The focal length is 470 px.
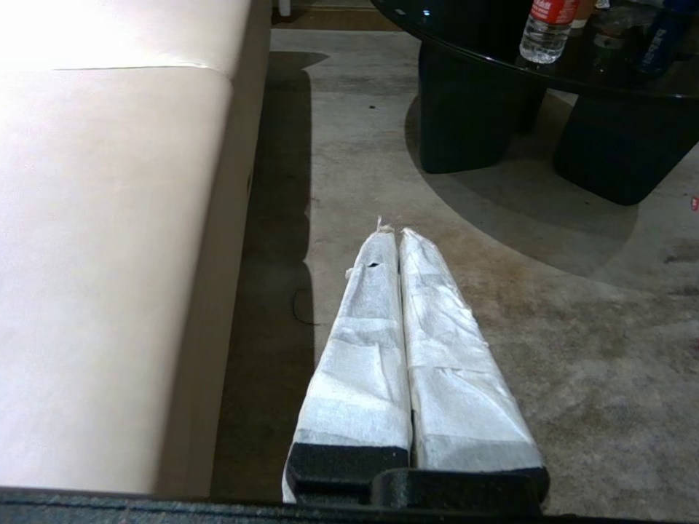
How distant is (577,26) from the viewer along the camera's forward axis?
84.2cm

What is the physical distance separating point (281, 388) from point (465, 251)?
0.51 meters

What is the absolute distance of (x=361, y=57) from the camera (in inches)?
67.08

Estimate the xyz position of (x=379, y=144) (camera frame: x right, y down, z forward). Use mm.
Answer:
(84, -330, 1335)

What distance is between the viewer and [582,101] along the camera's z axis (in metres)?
1.12

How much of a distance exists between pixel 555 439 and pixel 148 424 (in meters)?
0.68

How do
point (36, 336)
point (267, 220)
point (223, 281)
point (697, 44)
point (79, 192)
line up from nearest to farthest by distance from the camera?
1. point (36, 336)
2. point (79, 192)
3. point (223, 281)
4. point (697, 44)
5. point (267, 220)

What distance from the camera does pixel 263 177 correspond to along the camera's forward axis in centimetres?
120.8

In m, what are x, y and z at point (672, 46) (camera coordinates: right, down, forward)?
(0.563, -0.377, 0.818)

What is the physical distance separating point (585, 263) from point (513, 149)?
1.438 ft

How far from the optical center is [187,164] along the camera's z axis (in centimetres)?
52.9

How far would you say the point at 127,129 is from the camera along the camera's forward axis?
1.860ft

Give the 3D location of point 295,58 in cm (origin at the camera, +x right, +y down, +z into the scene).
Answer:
(-19.1, -72.1, 168.2)

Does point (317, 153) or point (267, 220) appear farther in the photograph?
point (317, 153)

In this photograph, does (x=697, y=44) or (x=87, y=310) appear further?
(x=697, y=44)

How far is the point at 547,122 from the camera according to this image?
4.716 feet

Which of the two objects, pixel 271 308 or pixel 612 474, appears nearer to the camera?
pixel 612 474

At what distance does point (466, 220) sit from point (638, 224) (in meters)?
0.43

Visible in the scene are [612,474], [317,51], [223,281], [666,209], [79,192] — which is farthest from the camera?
[317,51]

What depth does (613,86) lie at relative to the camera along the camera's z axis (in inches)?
27.33

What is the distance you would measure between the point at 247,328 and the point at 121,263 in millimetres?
493

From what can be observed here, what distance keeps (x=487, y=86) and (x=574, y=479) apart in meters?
0.81

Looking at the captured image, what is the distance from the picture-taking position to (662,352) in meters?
0.90
